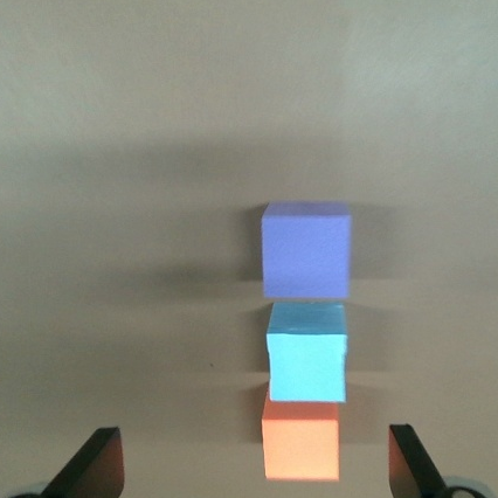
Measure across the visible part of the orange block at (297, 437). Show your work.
Actual size: about 6.2 cm
Edges: (262, 437), (339, 437)
Size in pixels = 339 - 262 = 77 px
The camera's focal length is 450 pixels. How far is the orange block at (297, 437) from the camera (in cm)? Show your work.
Depth = focal length * actual size / size in pixels = 450 * 6.2 / 77 = 36.2 cm
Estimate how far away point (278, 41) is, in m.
0.320
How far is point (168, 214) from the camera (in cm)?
36.9
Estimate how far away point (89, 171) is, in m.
0.362
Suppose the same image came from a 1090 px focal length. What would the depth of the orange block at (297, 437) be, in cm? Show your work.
Depth = focal length * actual size / size in pixels = 1090 * 6.2 / 77 = 87.8 cm
